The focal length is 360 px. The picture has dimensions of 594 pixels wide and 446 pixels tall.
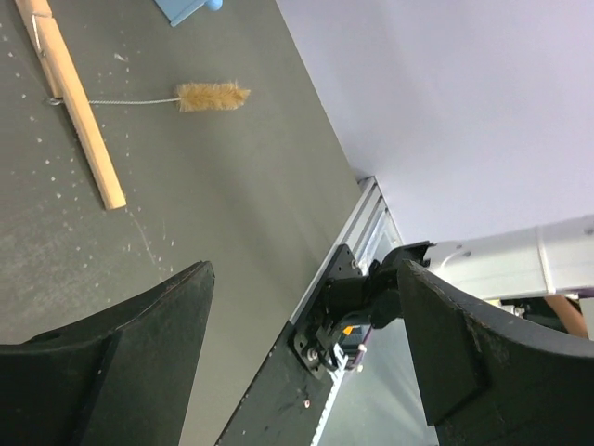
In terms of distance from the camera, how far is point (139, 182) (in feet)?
0.983

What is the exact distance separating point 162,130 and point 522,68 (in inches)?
20.20

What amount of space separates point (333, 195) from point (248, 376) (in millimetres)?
312

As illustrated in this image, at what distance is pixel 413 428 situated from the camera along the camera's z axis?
623mm

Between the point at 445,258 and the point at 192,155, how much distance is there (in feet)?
0.911

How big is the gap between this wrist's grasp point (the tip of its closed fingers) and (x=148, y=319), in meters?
0.071

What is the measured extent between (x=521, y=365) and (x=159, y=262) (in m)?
0.284

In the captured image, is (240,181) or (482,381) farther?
(240,181)

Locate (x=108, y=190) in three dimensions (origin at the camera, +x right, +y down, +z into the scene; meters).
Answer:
(-0.143, -0.024, 0.265)

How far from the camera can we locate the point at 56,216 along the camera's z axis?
0.243m

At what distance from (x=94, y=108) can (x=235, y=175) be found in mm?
152

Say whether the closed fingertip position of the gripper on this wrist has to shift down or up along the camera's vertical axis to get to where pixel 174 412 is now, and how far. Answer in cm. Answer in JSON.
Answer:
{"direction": "down", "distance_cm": 3.7}

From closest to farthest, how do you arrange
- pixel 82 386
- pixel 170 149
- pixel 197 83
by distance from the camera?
pixel 82 386 < pixel 170 149 < pixel 197 83

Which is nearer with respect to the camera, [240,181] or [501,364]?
[501,364]

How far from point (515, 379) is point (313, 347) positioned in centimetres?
38.4

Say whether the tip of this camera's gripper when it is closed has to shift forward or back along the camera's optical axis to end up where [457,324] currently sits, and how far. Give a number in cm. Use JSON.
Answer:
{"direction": "back", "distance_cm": 6.0}

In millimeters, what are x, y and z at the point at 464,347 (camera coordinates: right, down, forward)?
(39, 30, 86)

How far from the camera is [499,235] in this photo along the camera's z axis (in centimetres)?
36.3

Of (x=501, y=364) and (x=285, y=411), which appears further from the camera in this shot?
(x=285, y=411)

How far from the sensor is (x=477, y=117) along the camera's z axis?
1.923 feet

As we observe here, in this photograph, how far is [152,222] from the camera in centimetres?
30.2

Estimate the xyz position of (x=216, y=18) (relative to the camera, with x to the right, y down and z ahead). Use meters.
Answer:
(-0.100, -0.242, 0.424)

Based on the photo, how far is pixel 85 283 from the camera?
0.250 m

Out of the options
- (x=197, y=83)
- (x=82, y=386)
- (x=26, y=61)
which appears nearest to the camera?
(x=82, y=386)

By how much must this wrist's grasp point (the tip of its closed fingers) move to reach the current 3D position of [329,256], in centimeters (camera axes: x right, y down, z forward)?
(4.0, 2.9, 37.5)

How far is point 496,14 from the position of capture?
505 mm

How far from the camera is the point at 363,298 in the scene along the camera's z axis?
0.432 metres
